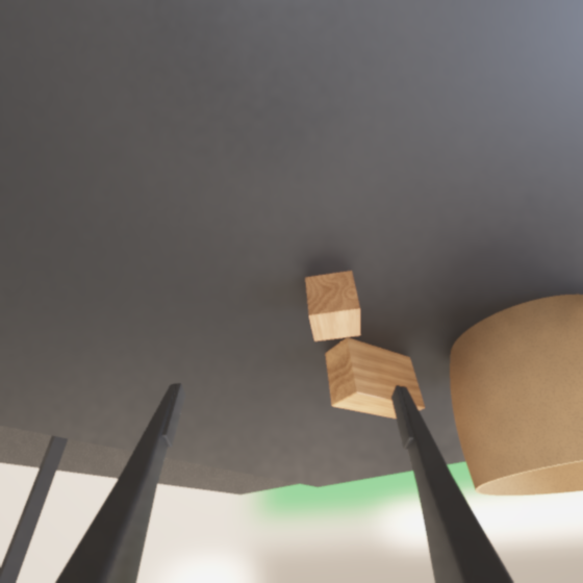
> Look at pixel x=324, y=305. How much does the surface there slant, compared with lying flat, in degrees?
90
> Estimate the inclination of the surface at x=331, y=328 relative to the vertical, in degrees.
90
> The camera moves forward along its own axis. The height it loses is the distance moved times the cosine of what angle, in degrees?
51
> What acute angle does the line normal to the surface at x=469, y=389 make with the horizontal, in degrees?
9
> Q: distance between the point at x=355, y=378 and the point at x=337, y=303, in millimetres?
95
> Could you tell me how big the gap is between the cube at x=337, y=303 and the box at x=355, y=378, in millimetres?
58
